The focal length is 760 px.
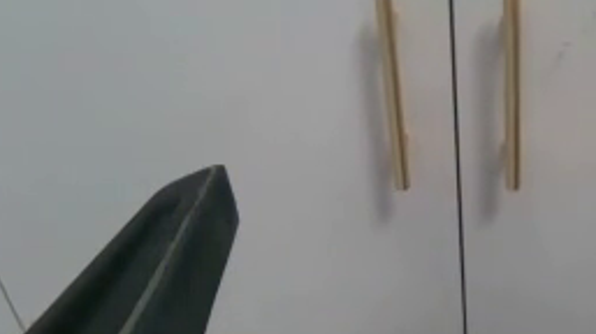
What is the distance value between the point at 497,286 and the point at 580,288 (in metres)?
0.07

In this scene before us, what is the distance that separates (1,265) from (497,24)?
18.83 inches

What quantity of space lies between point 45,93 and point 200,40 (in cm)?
13.3

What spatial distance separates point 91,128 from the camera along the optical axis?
0.62 meters

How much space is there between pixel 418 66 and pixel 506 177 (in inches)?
4.02

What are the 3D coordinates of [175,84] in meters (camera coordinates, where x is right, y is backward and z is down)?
(-0.084, -0.589, -0.059)

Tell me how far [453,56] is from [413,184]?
0.11 metres

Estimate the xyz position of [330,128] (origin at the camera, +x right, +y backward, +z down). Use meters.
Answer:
(0.027, -0.580, -0.029)

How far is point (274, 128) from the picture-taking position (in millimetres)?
591

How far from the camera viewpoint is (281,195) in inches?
24.47

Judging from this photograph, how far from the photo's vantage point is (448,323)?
2.162 feet

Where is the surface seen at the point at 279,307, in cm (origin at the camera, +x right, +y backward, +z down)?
(-1.3, -68.5, 12.5)

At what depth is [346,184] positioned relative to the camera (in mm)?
602

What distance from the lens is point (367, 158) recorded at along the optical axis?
1.926 feet

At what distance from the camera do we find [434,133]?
56.2cm

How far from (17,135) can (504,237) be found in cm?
38.9

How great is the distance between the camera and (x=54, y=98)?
2.026 ft

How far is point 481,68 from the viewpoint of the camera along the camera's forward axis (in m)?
0.53
